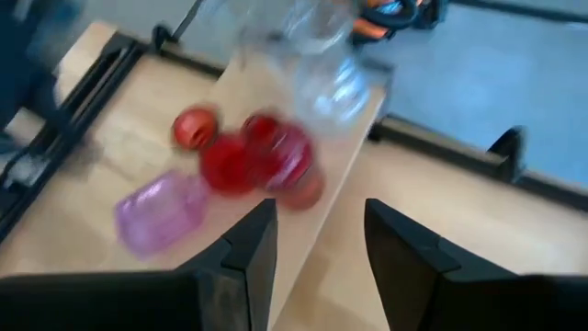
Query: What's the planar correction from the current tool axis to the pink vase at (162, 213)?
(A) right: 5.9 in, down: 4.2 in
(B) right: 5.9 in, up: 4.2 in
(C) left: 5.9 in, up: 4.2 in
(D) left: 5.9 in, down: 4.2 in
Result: (D)
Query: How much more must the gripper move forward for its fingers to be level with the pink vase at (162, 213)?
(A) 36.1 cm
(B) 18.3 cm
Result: (B)
